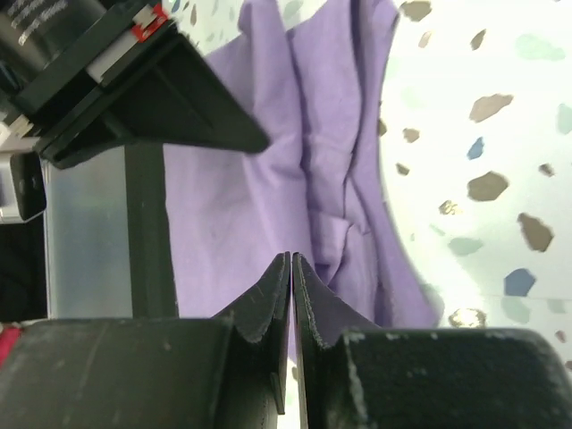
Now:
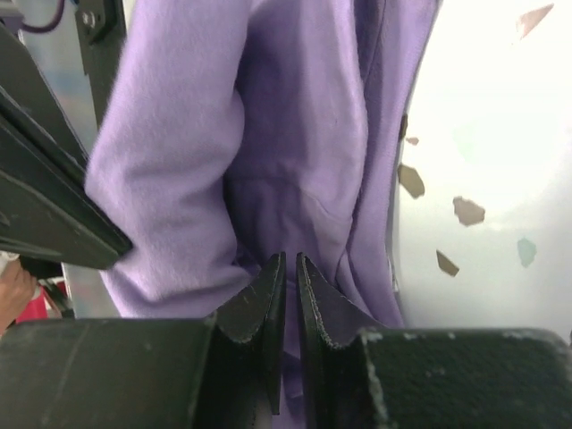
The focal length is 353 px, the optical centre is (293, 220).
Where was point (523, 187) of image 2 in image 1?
[436, 113]
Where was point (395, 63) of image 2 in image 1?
[366, 62]
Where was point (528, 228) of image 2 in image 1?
[441, 134]
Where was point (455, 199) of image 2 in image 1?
[403, 130]
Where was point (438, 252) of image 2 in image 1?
[397, 163]
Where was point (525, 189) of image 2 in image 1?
[437, 114]
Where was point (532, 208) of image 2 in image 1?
[442, 123]
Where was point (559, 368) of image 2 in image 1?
on the gripper
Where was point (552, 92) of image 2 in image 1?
[443, 65]
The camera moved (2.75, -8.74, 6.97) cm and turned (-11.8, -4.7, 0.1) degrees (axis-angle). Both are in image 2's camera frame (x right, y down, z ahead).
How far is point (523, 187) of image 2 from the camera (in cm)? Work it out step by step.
In image 1: (436, 113)
Lens distortion: small
Without the rotation = (436, 113) rotated by (11.8, 4.7, -0.1) degrees = (486, 20)
Parallax in y = 20 - 187 = -167 px
Pixels from centre = 20 - 220 = -200 px
Depth = (focal length · move down - pixels from centre · move ahead) / parallax = (353 · (-8.74) - (-200) · 6.97) / (-167) = (-3085.22 - (-1394)) / (-167) = -1691.22 / (-167) = 10.1 cm
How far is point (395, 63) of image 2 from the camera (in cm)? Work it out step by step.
In image 1: (366, 62)
Lens distortion: small
Without the rotation = (366, 62) rotated by (11.8, 4.7, -0.1) degrees = (408, -41)
Parallax in y = -41 - 63 = -104 px
Pixels from centre = -41 - 220 = -261 px
Depth = (focal length · move down - pixels from centre · move ahead) / parallax = (353 · (-8.74) - (-261) · 6.97) / (-104) = (-3085.22 - (-1819.17)) / (-104) = -1266.05 / (-104) = 12.2 cm
